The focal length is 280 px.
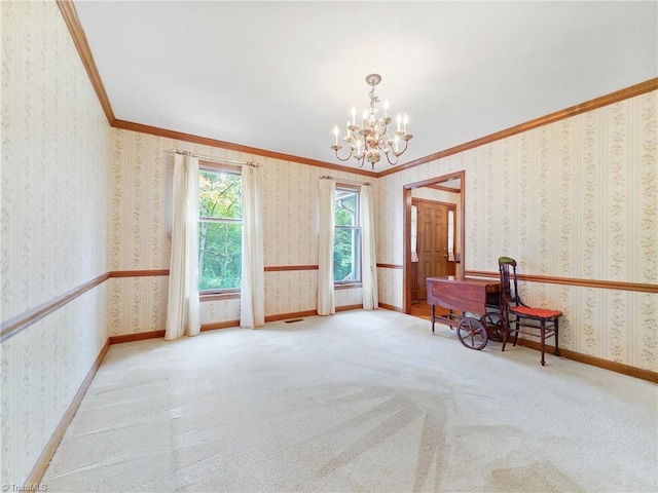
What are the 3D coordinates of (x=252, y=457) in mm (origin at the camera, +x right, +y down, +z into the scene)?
(-401, 1107, 1491)

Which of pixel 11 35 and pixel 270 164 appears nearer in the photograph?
pixel 11 35

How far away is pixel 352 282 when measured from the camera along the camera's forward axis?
5.08 m

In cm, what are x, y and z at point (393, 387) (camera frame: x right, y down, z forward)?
(50, 111, 223)

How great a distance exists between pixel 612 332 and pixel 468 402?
175 centimetres

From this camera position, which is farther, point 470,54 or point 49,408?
point 470,54

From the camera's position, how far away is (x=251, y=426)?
1742 mm

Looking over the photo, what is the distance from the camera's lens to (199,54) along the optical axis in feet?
6.92

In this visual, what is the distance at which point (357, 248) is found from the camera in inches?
203

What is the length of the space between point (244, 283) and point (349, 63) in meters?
2.89

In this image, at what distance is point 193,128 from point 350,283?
330 cm

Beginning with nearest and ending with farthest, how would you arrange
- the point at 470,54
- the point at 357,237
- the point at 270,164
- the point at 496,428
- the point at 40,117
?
the point at 40,117
the point at 496,428
the point at 470,54
the point at 270,164
the point at 357,237

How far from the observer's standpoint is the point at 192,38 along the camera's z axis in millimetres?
1951

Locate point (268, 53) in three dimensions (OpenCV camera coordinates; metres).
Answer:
(-0.44, -1.41, 2.09)

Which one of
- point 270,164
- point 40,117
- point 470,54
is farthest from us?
point 270,164

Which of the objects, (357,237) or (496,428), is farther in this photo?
(357,237)

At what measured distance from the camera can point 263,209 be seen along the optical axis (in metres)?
4.16

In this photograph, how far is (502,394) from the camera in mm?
2119

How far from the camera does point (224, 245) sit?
13.0 feet

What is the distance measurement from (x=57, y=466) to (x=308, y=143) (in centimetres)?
366

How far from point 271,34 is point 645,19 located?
233cm

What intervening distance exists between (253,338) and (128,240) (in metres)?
1.86

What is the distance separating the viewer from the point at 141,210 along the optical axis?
3.38 metres
